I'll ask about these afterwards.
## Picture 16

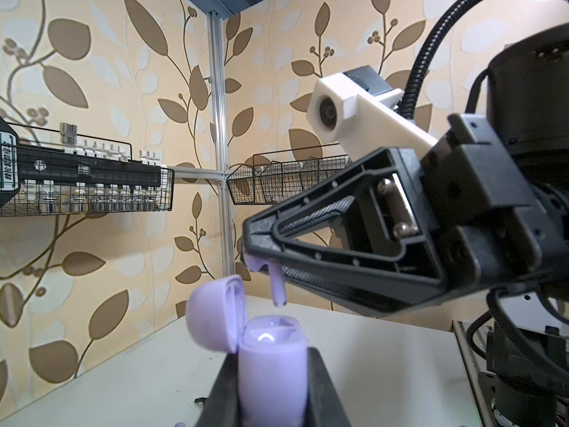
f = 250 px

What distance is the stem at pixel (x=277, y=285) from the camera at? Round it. roughly 11 cm
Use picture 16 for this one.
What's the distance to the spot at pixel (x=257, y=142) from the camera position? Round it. roughly 90 cm
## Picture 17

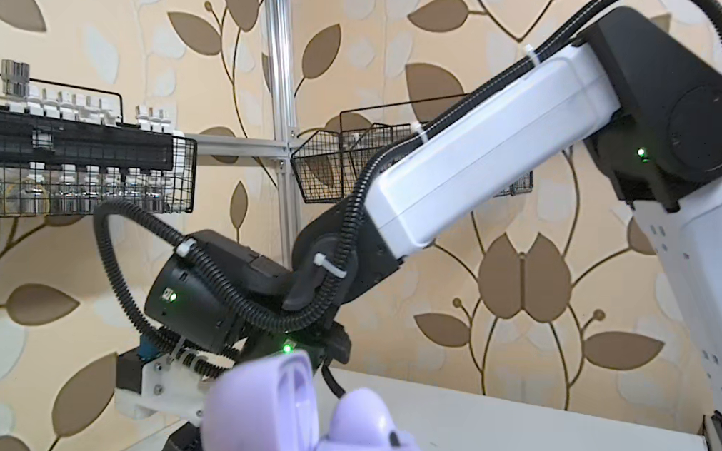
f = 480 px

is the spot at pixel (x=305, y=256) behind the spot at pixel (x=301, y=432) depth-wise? yes
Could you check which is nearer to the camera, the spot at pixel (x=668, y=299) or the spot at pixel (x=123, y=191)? the spot at pixel (x=123, y=191)
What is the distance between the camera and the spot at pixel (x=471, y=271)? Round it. roughly 83 cm
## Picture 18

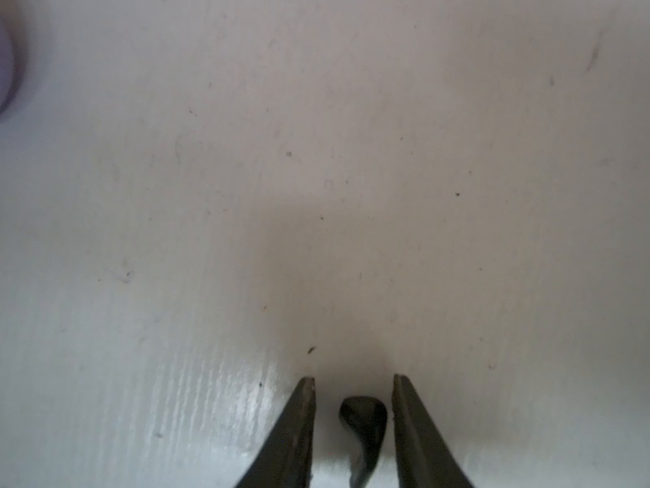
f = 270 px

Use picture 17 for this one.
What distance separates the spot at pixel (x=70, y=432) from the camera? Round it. roughly 64 cm
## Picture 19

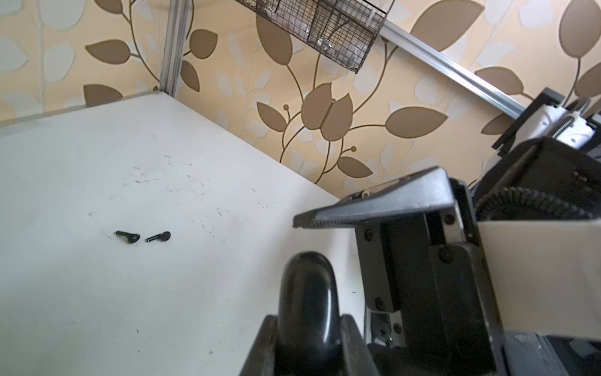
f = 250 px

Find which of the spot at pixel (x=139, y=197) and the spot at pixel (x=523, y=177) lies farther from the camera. the spot at pixel (x=139, y=197)
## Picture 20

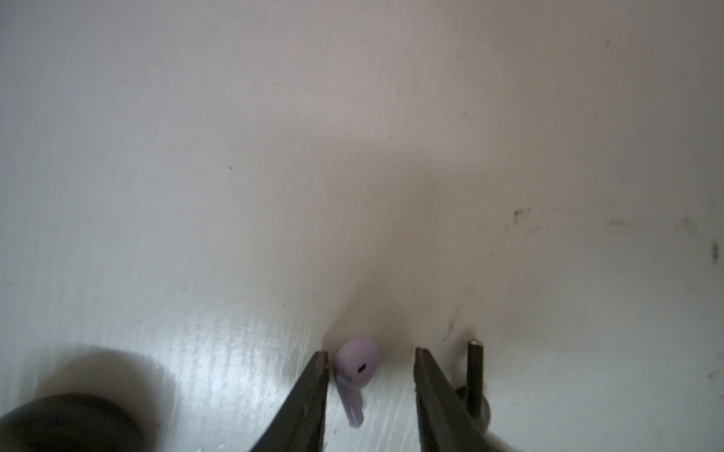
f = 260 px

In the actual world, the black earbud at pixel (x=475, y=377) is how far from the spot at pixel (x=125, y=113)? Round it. roughly 15 cm
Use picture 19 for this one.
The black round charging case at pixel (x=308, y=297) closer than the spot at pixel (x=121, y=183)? yes
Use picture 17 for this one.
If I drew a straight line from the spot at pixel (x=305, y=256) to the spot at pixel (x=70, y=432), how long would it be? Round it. roughly 53 cm
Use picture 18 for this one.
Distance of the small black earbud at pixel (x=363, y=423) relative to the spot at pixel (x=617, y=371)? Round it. roughly 9 cm
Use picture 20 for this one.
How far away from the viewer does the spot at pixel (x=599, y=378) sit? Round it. roughly 11 cm
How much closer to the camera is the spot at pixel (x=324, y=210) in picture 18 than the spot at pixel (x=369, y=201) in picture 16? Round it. 3 cm
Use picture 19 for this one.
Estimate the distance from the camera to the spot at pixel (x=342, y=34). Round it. roughly 55 cm
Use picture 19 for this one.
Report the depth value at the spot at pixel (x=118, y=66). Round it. roughly 61 cm
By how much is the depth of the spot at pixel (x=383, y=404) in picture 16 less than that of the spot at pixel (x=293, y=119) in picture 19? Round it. 32 cm
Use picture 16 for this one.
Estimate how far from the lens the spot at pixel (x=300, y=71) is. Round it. roughly 81 cm
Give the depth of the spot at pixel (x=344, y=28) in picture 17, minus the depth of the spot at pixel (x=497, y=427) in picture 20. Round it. 82 cm
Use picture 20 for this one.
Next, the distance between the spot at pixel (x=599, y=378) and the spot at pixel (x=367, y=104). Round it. roughly 15 cm
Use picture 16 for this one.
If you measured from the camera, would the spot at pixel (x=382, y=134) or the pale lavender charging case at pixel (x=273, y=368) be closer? the pale lavender charging case at pixel (x=273, y=368)
